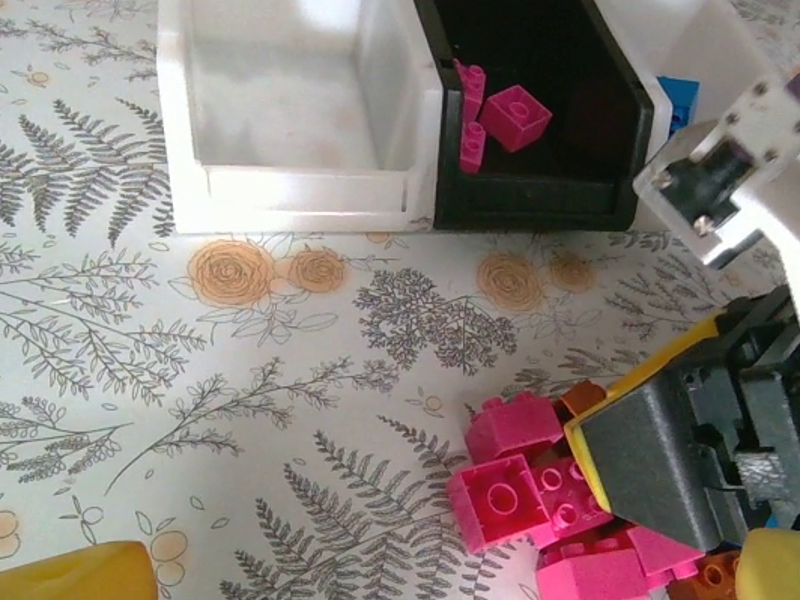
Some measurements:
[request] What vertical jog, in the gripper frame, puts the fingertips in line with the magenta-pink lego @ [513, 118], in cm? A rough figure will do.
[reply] up 4cm
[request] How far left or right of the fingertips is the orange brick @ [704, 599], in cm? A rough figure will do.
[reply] right 11cm
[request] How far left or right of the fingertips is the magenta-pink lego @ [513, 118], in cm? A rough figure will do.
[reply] right 5cm
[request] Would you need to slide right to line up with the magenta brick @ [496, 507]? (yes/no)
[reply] yes
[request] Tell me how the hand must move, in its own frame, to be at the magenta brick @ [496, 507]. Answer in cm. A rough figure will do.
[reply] right 2cm, then down 9cm, then forward 12cm
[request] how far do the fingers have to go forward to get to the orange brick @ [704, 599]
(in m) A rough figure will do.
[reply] 0.11m
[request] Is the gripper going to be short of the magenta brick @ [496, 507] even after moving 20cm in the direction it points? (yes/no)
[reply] no
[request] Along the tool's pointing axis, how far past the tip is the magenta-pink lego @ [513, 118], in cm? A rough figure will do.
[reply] 32cm
